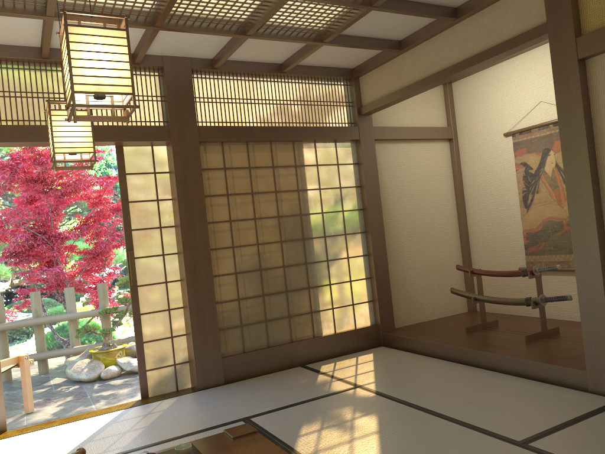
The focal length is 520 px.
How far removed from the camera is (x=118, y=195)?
10568mm

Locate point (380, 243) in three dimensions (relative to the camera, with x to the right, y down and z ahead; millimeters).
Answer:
(848, 176, 5676)

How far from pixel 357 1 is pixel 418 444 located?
303cm

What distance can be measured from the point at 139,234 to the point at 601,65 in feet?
12.4

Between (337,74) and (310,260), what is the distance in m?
2.00

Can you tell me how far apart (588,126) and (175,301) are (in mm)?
3586

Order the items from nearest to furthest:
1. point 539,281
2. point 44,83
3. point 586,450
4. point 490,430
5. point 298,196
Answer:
point 586,450, point 490,430, point 44,83, point 539,281, point 298,196

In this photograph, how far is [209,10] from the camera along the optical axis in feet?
12.4

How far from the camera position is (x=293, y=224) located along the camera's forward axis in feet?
17.3

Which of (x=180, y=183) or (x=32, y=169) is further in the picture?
(x=32, y=169)

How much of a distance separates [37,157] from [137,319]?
10.00 ft

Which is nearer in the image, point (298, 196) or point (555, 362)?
point (555, 362)

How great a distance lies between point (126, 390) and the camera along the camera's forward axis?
531 cm

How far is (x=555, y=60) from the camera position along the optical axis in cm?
358

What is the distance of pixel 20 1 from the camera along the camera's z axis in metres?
3.37

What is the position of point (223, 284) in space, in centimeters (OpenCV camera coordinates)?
(-74, 53, 490)

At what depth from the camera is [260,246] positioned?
511 cm

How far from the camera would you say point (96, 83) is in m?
1.90

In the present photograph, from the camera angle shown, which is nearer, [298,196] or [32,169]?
[298,196]

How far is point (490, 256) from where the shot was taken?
6039 millimetres

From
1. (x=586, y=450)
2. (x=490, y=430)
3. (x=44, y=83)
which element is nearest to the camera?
(x=586, y=450)

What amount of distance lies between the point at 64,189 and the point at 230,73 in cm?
299

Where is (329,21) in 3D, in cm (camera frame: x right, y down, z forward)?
(22, -165, 421)
